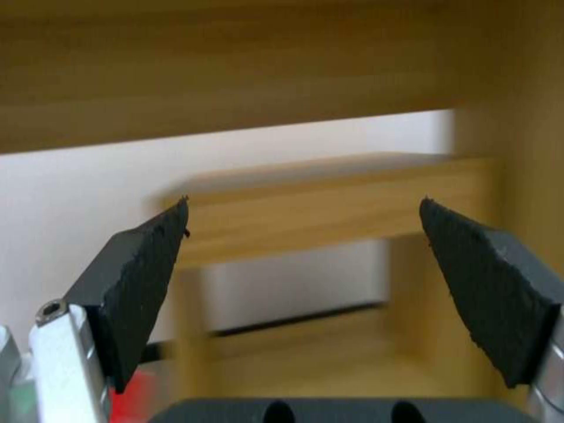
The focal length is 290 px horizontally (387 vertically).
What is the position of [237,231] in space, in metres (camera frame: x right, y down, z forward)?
(-0.078, 0.026, 0.489)

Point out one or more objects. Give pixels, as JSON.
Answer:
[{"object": "wooden desk", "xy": [293, 76]}]

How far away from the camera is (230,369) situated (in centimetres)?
76.7

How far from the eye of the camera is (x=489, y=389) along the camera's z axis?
57.7 cm

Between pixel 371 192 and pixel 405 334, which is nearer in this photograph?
pixel 371 192

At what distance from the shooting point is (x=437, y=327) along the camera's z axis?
64.4 centimetres

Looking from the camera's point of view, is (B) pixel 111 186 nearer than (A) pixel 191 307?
No

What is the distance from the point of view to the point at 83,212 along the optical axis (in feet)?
2.900

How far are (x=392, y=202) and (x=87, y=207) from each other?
0.885 m

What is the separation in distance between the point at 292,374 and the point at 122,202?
0.649m

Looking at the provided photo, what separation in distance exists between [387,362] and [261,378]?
33.1 cm

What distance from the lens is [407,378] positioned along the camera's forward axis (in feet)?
2.273

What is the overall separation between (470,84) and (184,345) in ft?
2.338

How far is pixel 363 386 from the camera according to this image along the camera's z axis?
0.682 metres

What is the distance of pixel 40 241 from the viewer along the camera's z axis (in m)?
0.878

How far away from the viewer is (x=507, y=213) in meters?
0.547

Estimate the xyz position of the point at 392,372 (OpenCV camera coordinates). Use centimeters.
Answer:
(27.4, 30.4, 71.2)
